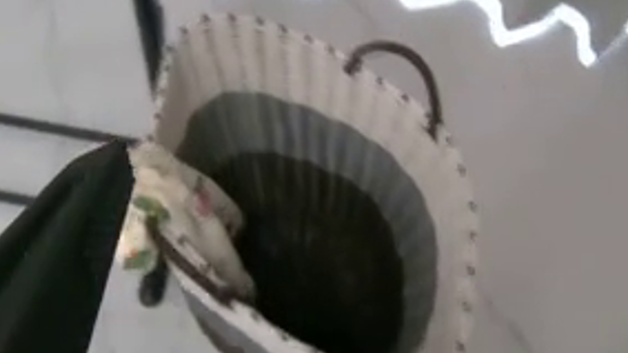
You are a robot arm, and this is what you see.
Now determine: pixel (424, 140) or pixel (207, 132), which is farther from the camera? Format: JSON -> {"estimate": "pixel (207, 132)"}
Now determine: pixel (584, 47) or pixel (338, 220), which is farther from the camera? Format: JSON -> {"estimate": "pixel (584, 47)"}
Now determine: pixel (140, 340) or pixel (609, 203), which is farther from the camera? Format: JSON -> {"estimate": "pixel (609, 203)"}
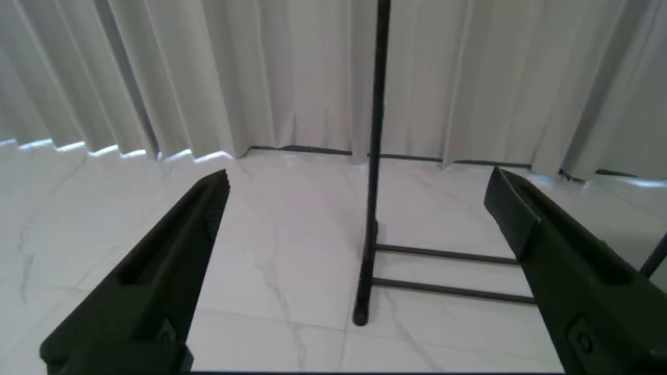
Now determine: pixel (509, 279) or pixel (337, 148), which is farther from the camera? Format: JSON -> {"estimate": "pixel (337, 148)"}
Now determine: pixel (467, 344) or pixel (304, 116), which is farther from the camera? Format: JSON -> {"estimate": "pixel (304, 116)"}
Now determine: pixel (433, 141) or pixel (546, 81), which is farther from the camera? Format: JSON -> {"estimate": "pixel (433, 141)"}
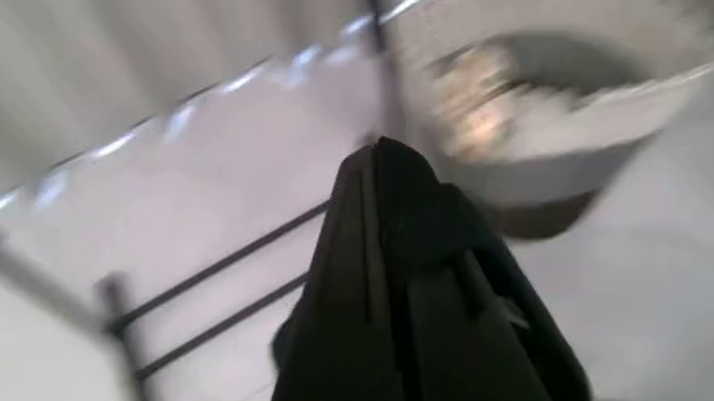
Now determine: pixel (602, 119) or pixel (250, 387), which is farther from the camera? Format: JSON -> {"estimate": "pixel (250, 387)"}
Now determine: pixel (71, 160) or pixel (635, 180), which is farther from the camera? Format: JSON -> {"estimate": "pixel (71, 160)"}
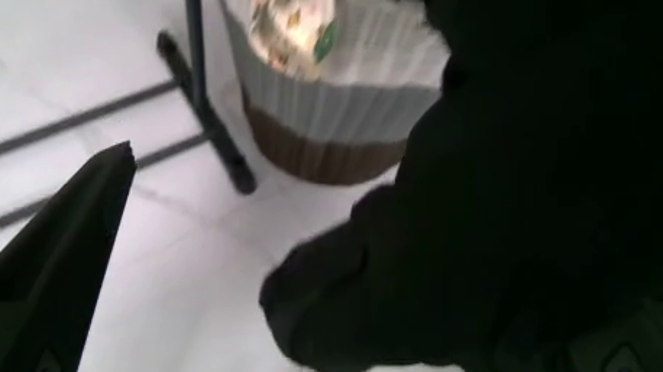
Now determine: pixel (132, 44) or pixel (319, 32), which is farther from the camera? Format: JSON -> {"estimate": "pixel (132, 44)"}
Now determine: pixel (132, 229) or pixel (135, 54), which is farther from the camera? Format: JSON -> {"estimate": "pixel (135, 54)"}
